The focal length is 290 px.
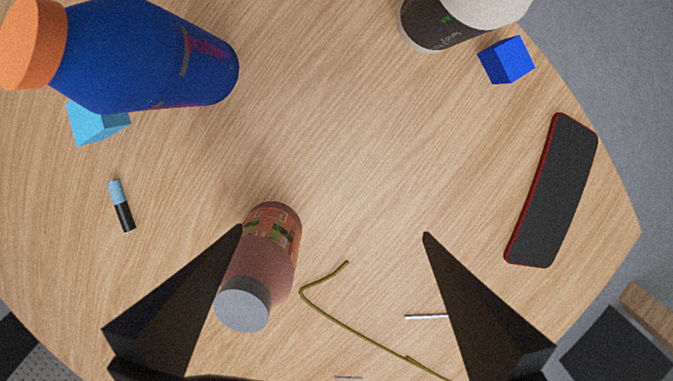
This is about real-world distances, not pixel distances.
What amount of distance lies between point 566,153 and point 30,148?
57.9cm

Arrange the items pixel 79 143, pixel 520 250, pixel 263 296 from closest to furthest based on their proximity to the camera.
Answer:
pixel 263 296 → pixel 79 143 → pixel 520 250

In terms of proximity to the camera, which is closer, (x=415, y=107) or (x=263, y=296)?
(x=263, y=296)

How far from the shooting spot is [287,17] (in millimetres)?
192

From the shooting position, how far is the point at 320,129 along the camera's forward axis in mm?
218

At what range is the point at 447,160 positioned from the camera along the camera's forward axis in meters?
0.227

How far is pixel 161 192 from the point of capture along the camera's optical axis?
0.752 ft

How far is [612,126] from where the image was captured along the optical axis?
1.019 metres

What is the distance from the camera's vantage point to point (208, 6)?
186mm

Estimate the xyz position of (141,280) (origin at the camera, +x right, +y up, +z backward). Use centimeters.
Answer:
(-20.8, -9.6, -25.6)

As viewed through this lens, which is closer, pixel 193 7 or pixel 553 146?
pixel 193 7

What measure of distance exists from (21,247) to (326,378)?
47.4cm

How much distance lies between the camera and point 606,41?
0.891 meters

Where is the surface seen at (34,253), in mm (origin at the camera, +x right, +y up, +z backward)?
(-424, -90, -249)

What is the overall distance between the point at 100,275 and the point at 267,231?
0.255 meters

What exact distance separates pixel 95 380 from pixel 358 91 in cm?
62.9

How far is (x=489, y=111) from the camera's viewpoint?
21.5cm
